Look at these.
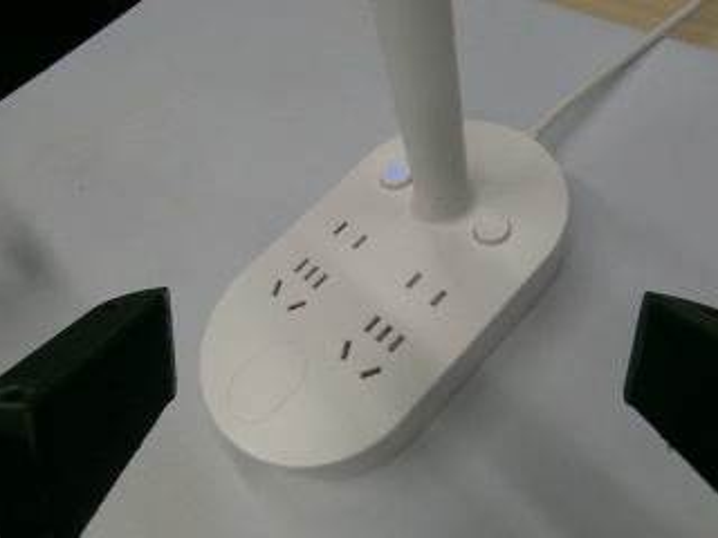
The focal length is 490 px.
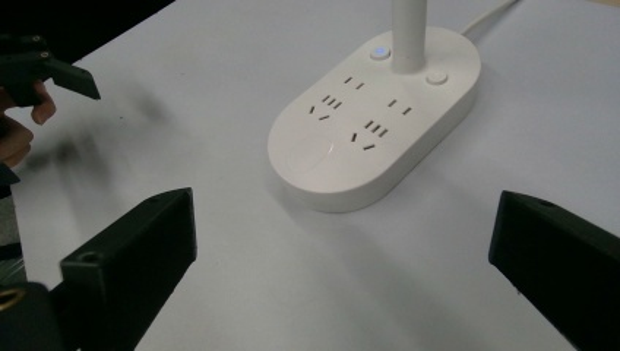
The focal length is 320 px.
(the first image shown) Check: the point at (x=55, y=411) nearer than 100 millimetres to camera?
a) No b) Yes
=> b
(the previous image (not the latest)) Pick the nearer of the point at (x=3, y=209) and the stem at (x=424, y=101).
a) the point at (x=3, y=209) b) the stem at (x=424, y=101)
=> b
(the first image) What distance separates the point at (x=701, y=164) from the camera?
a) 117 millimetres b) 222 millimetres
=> b
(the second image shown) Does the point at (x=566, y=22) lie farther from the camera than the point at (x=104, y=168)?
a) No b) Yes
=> a
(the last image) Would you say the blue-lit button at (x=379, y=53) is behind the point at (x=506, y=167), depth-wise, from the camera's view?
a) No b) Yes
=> b
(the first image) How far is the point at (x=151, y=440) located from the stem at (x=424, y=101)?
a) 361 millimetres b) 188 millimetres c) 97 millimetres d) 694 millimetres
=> b
